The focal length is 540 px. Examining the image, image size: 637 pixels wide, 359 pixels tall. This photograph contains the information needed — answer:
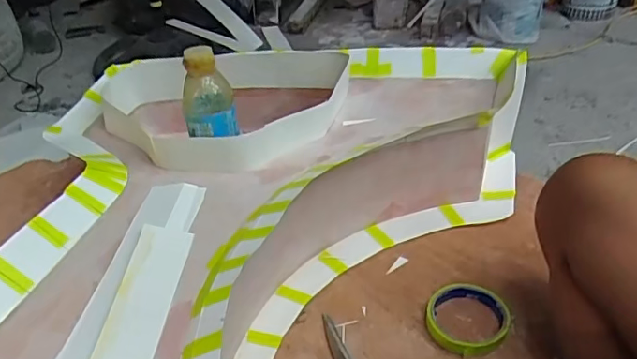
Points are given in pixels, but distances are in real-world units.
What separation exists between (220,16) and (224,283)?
5.382 ft

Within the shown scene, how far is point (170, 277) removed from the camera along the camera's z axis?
0.505m

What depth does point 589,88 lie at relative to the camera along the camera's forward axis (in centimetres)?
149.5

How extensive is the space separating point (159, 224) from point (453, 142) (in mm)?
389

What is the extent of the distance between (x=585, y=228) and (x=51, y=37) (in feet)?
6.391

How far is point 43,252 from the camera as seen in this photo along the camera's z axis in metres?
0.523

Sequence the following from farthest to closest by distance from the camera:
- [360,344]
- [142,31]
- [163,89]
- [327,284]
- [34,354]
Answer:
[142,31]
[163,89]
[327,284]
[360,344]
[34,354]

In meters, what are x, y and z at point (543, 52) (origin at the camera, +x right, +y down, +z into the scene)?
(0.660, -0.373, 1.713)

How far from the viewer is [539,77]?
4.987 ft

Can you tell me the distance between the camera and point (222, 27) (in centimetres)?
192.8

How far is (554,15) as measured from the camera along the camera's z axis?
1837mm

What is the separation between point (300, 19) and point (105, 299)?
5.215ft

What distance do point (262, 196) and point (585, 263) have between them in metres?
0.323

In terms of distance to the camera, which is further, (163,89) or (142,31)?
(142,31)

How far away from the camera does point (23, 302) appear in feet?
1.569

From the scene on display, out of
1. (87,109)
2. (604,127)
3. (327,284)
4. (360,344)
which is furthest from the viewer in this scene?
(604,127)

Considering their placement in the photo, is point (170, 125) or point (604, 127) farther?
point (604, 127)

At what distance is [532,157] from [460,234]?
0.617 meters

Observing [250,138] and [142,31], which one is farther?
[142,31]

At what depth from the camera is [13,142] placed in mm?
1424

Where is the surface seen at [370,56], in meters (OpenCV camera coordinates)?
(0.071, -0.175, 0.805)

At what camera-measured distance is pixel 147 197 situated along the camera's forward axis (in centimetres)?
59.8

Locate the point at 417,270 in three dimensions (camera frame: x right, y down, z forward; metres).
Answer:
(0.122, 0.117, 0.687)
